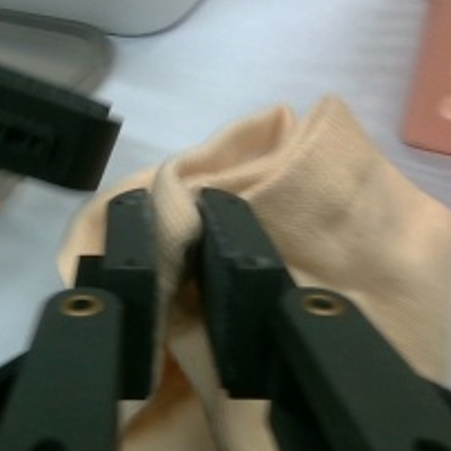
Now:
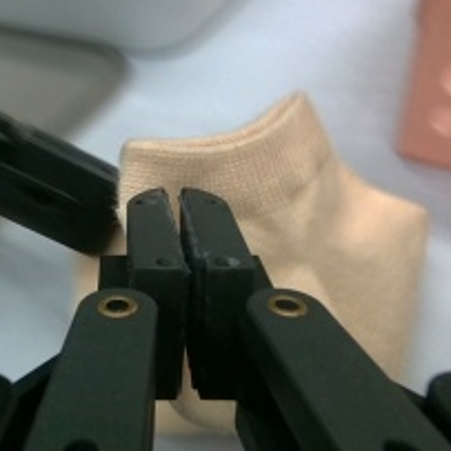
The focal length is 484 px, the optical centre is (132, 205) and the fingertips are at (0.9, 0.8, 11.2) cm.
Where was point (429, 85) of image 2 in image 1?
[440, 72]
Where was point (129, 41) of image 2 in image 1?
[113, 23]
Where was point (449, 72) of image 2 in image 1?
out of view
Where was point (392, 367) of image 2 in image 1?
[428, 366]
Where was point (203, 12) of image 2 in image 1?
out of view
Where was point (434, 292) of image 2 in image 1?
out of view
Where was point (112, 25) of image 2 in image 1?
[94, 7]
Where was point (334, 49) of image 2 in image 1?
[331, 28]
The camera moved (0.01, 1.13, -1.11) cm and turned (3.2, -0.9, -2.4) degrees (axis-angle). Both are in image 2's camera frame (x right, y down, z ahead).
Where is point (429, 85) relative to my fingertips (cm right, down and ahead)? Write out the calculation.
In image 1: (440, 72)
Lens distortion: small
Without the rotation = (440, 72) rotated by (-3.2, 0.9, 2.4) degrees = (451, 113)
Shift in y = 113 - 85 = 28 px
Pixels from centre = 113 - 205 = -92 px
Depth = (focal length × move down - pixels from centre × move ahead) / shift = (484 × 1.13 - (-92) × (-1.11)) / 28 = (546.92 - 102.12) / 28 = 444.8 / 28 = 15.9 cm
Right of the camera ≈ 9.9 cm
Down from the camera ≈ -4.0 cm
From the fingertips = (right, down, depth) - fingertips = (9.9, -4.0, 15.9) - (0.9, 0.8, 11.2) = (9.0, -4.8, 4.7) cm
Would the fingertips close on that exact spot? no
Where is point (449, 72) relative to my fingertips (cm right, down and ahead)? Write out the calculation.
In image 1: out of view, so can't triangulate
Depth by eye ≈ 15.1 cm
Right of the camera = (x - centre x) × depth / focal length = (449 - 132) × 15.1 / 484 = 9.9 cm
Down from the camera = (y - centre y) × depth / focal length = (72 - 205) × 15.1 / 484 = -4.1 cm
From the fingertips = (right, down, depth) - fingertips = (9.9, -4.1, 15.1) - (0.9, 0.8, 11.2) = (9.0, -4.9, 3.9) cm
Would the fingertips close on that exact spot? no
